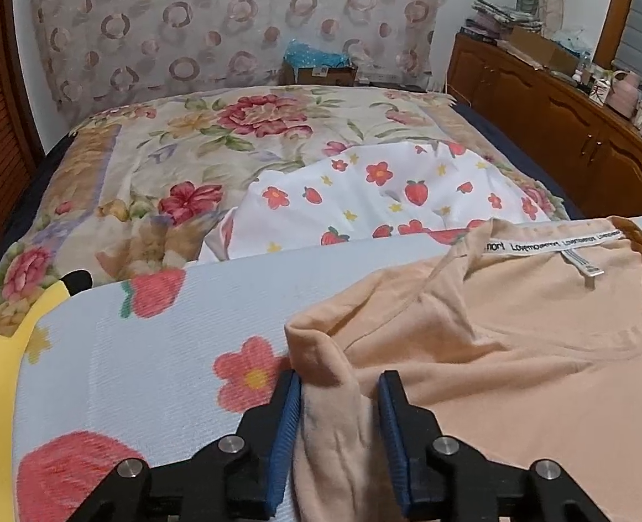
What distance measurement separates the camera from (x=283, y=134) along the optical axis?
0.826 m

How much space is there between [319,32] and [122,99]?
1.057 metres

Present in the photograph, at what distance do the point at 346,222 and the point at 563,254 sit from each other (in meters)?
0.357

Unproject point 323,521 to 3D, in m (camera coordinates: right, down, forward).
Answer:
(0.000, 0.081, 0.084)

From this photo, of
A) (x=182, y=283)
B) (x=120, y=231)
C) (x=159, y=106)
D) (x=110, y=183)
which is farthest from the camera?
(x=159, y=106)

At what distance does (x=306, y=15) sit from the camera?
140.1 cm

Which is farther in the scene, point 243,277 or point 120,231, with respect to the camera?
point 120,231

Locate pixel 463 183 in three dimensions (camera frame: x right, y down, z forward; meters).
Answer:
(0.261, -0.150, 0.587)

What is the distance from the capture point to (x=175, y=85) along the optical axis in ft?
4.839

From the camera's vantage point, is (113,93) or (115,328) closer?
(115,328)

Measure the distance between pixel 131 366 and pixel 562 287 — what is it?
0.227 metres

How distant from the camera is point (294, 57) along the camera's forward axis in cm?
149.5

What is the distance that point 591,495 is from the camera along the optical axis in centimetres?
8.5

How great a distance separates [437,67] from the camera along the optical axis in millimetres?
1766

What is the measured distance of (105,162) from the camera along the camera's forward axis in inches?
26.72

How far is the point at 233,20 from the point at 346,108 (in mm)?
945

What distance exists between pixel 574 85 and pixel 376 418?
5.787ft

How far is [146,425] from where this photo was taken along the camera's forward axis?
4.14 inches

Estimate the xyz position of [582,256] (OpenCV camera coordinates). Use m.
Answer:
(0.179, -0.009, 0.186)

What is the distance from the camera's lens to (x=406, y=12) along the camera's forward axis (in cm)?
145.2

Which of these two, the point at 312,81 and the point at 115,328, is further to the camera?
the point at 312,81

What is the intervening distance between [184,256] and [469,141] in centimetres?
84.2

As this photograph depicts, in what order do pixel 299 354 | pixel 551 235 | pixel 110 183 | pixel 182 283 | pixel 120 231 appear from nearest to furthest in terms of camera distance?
pixel 299 354 < pixel 182 283 < pixel 551 235 < pixel 120 231 < pixel 110 183
